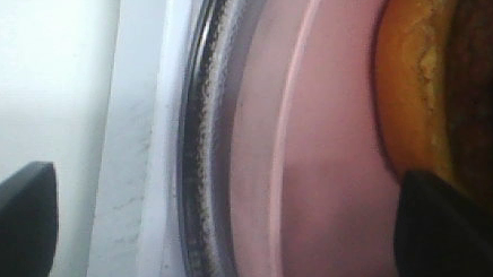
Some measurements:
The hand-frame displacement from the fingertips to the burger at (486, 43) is 79 mm to the right, 14 mm up and 62 mm forward.
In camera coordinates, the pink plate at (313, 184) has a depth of 187 mm.
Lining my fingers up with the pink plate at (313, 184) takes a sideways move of 27 mm to the right.
